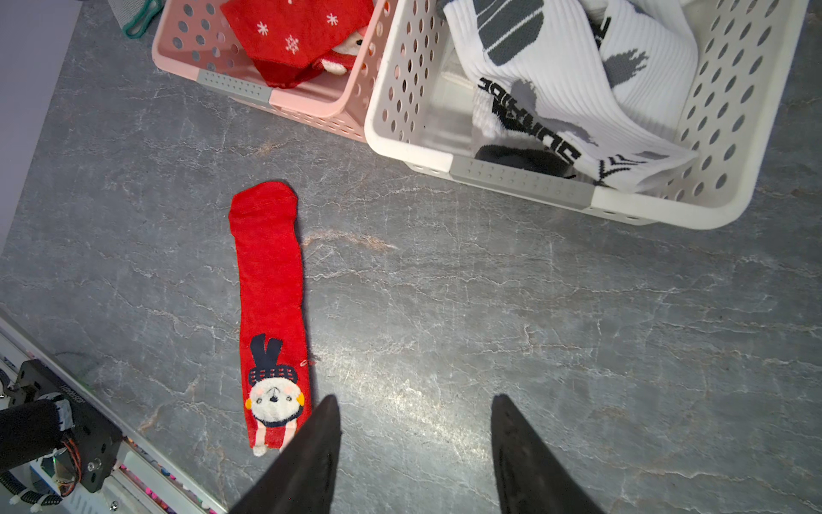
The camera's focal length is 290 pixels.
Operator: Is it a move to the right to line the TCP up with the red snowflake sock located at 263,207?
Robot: no
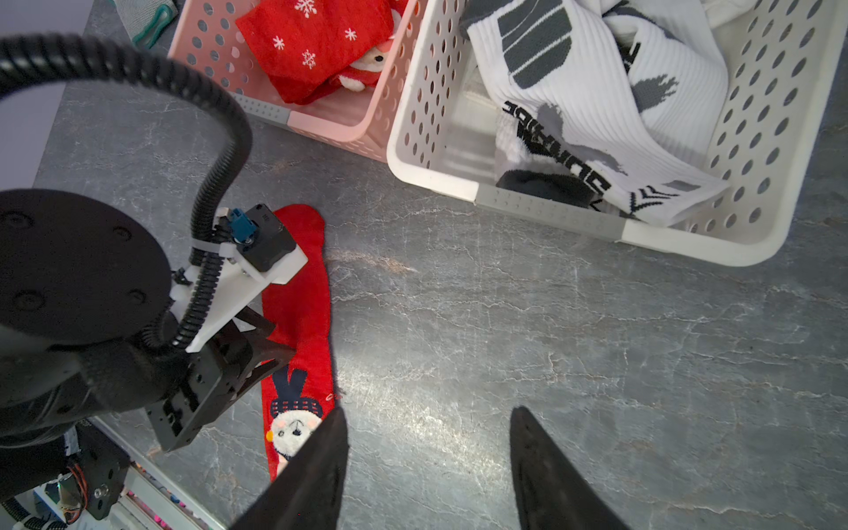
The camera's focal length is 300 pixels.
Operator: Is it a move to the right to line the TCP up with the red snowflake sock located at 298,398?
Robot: no
